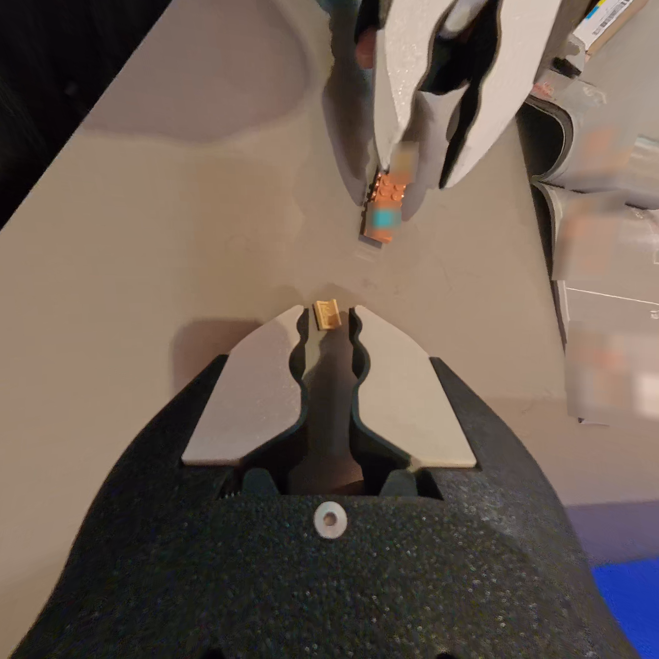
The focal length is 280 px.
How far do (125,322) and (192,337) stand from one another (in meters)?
0.030

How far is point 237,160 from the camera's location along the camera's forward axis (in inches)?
6.71

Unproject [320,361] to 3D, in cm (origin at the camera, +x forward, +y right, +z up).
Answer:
(15.0, -0.5, -1.7)

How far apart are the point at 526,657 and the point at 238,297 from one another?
0.485 feet

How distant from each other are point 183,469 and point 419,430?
56 mm

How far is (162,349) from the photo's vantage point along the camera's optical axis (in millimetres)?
133

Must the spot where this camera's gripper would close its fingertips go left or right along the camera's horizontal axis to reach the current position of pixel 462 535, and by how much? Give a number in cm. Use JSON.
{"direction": "right", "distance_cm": 2.4}

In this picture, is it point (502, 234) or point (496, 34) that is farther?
point (502, 234)

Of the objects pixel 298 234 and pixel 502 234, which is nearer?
pixel 298 234

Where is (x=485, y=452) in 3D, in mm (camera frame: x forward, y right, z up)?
(66, 37, -29)

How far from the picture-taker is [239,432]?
6.9 cm

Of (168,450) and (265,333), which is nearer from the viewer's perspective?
(168,450)

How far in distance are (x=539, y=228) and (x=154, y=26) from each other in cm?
30.8

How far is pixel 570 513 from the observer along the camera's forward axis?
16.0 centimetres

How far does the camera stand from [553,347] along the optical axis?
19.1 cm

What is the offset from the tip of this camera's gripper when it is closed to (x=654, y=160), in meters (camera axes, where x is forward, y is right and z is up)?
(0.076, 0.259, 0.126)

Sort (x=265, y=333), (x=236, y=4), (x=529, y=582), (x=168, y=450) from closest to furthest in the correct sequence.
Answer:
(x=529, y=582), (x=168, y=450), (x=265, y=333), (x=236, y=4)

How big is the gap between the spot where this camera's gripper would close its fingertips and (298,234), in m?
0.056

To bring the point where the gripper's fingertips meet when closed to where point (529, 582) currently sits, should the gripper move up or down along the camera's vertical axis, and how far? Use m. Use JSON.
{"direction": "down", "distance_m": 0.049}

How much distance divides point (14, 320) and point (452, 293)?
0.229 metres

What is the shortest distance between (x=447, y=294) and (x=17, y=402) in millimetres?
224

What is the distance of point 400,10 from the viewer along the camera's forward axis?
0.397ft

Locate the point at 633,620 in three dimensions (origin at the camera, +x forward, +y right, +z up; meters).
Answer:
(0.125, 0.137, -0.132)

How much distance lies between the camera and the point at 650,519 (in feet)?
0.564

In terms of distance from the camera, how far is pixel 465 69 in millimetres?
156

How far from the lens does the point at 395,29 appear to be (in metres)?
0.123

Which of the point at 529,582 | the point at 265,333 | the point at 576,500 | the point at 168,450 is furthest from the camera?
the point at 576,500
